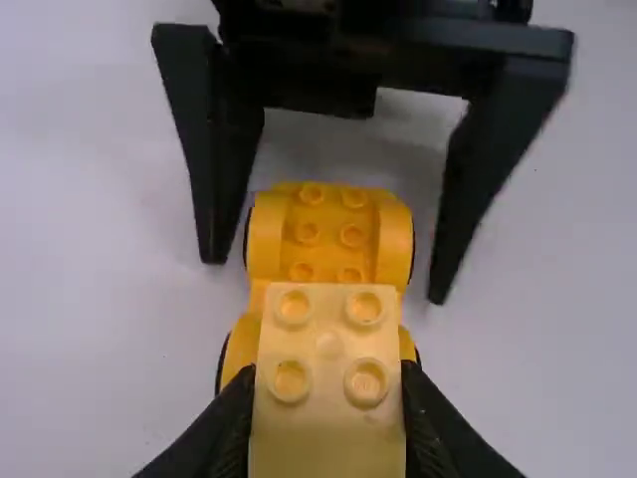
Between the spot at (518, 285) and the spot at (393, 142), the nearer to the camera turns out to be the spot at (518, 285).
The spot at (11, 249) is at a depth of 15.5cm.
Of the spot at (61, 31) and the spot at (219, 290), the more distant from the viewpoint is the spot at (61, 31).
